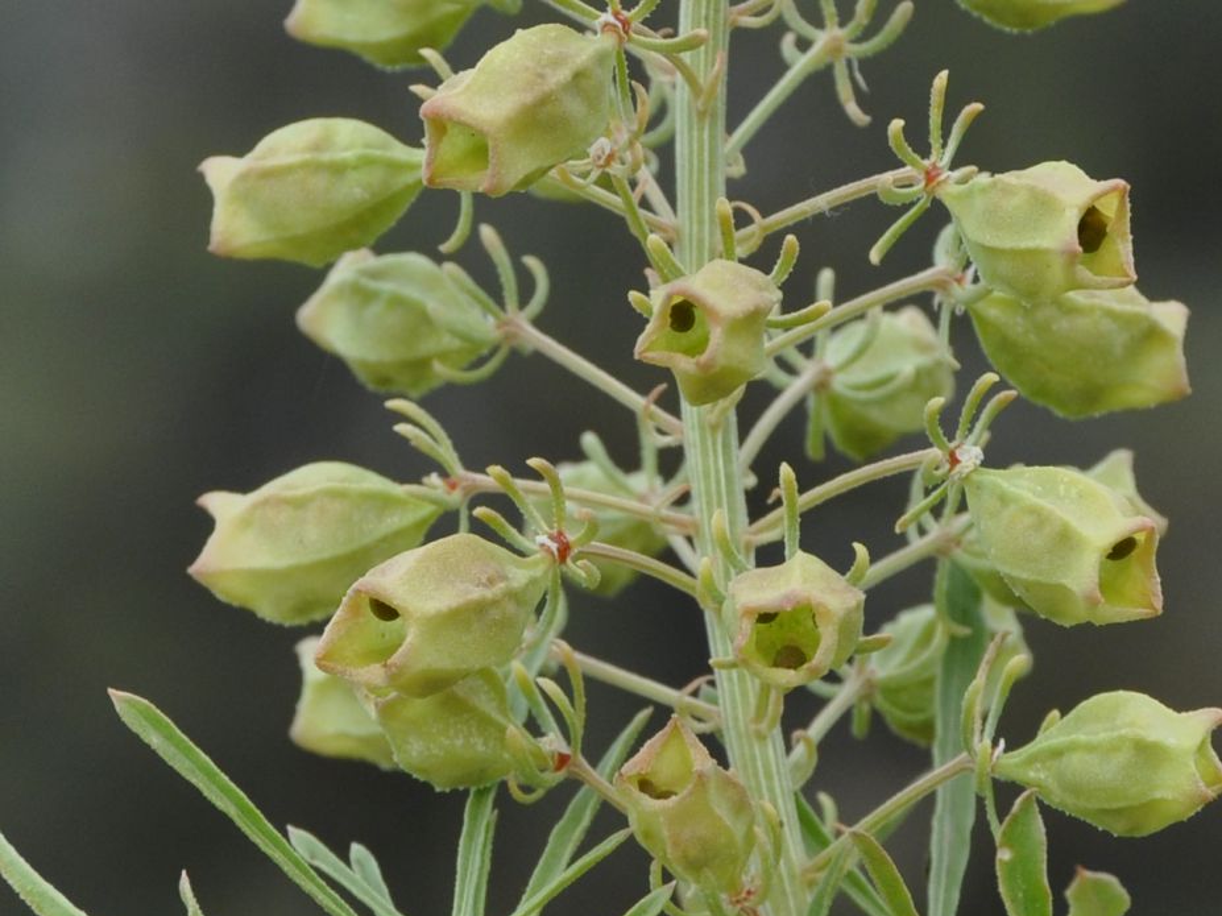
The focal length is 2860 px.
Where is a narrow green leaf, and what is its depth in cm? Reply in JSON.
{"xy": [949, 794], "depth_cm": 12.9}
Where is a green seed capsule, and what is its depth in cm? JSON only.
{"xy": [305, 539], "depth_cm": 12.1}
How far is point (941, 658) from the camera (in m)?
0.13
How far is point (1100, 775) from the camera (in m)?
0.12
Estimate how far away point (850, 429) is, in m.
0.14
